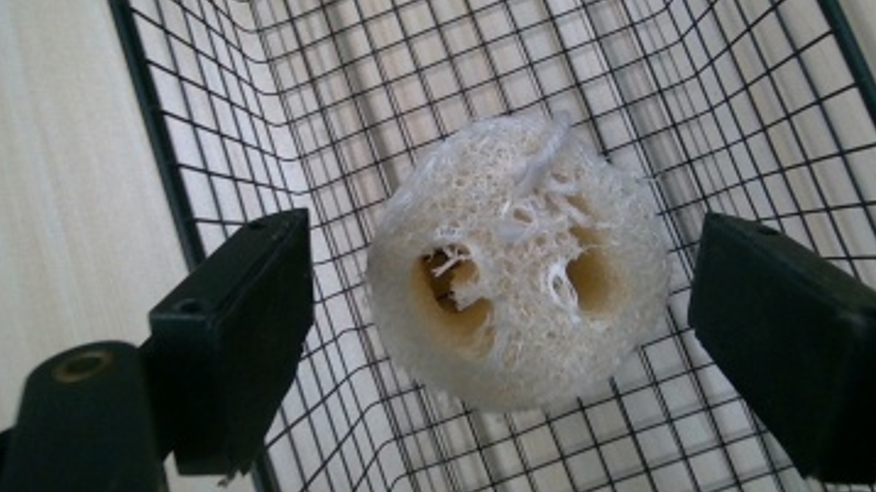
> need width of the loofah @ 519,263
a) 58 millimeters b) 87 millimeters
a
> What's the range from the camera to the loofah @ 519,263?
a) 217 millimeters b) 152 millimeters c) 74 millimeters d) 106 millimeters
d
